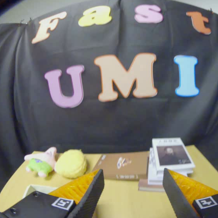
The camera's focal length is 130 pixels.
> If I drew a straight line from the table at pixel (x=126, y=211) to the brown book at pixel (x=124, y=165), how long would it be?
Straight line: 25 cm.
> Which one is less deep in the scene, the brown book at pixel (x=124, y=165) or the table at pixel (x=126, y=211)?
That's the table.
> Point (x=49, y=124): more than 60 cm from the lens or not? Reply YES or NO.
YES
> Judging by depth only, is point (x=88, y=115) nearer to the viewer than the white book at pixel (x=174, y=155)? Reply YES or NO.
NO
